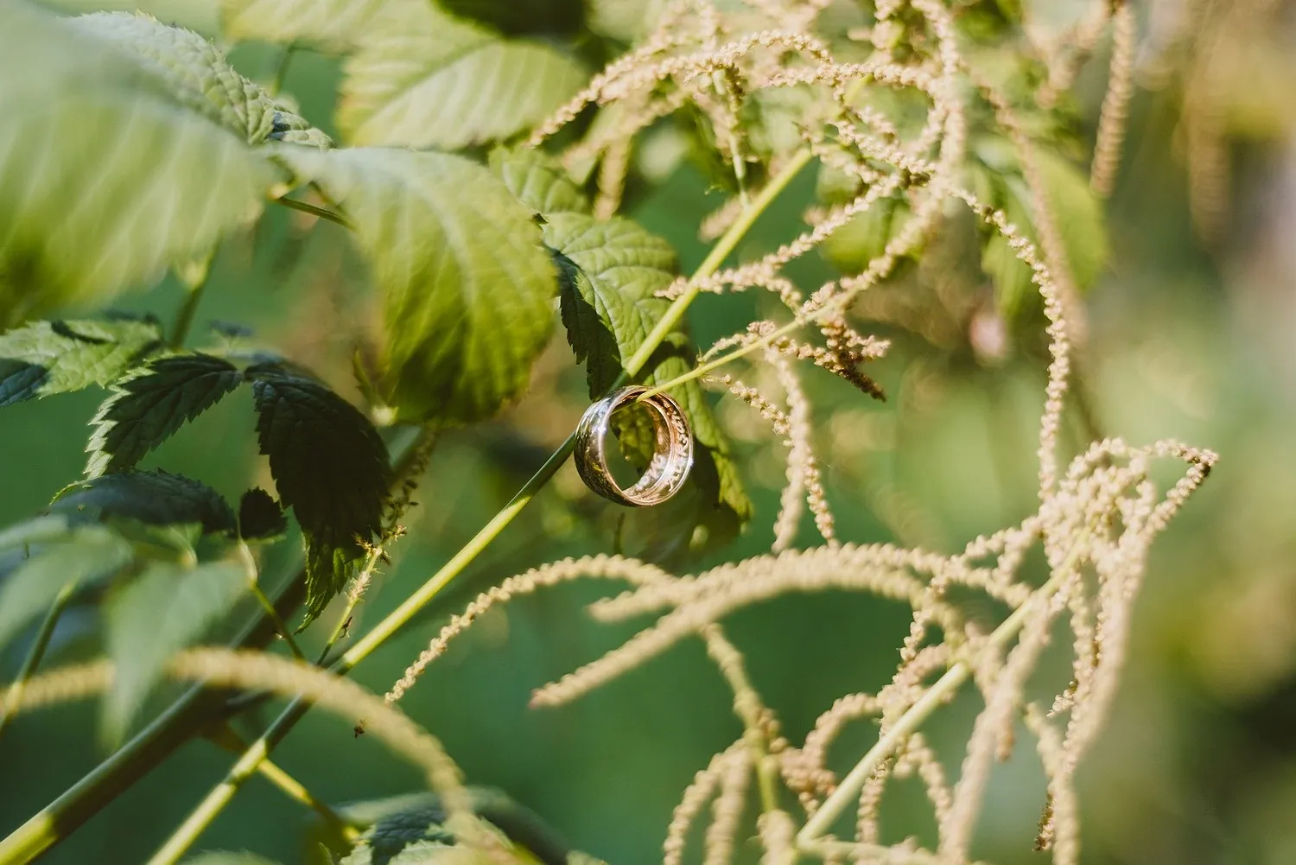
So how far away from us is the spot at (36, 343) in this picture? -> I'd say 24.3 centimetres.
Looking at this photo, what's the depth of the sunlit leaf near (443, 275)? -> 19.1 centimetres or so.
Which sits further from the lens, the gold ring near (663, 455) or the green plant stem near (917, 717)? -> The gold ring, by depth.
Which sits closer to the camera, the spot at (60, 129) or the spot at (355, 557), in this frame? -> Looks like the spot at (60, 129).
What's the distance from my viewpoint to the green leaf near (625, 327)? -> About 24.2 centimetres.
